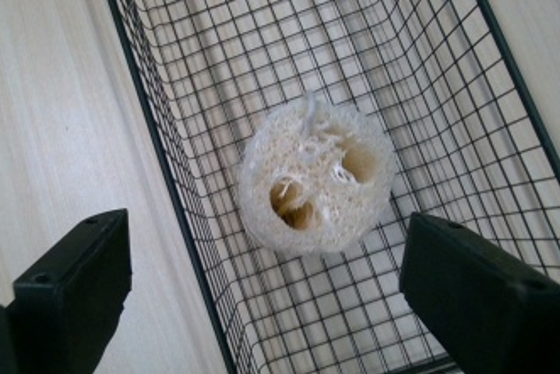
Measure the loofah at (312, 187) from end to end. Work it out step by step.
Physical size ≈ 5.9 cm
Endpoints: (294, 253), (335, 106)
Apparent size = √((335 - 294)² + (253 - 106)²) = 153 px
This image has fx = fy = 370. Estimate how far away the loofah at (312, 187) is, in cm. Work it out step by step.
Depth = focal length × physical size / apparent size = 370 × 5.9 / 153 = 14.3 cm
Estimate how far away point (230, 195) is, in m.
0.227
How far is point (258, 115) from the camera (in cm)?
23.0
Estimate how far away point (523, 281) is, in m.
0.063
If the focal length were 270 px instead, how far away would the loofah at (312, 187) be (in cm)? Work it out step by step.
Depth = focal length × physical size / apparent size = 270 × 5.9 / 153 = 10.4 cm
